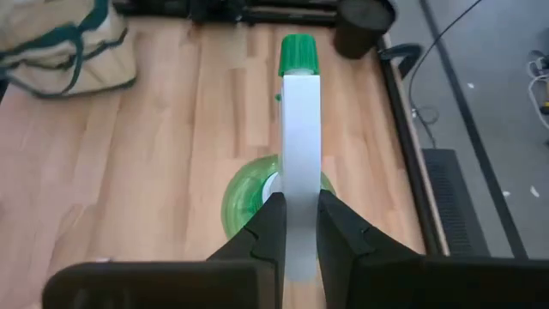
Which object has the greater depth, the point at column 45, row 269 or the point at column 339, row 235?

point at column 45, row 269

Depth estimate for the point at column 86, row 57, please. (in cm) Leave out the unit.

41.7

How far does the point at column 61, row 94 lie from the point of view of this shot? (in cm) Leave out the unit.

47.0

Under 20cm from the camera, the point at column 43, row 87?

no

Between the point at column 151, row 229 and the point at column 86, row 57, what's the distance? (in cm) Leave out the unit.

27.9

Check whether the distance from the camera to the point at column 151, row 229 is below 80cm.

yes

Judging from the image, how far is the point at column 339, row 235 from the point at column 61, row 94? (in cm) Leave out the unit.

56.2

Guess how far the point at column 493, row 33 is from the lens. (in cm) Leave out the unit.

200.0

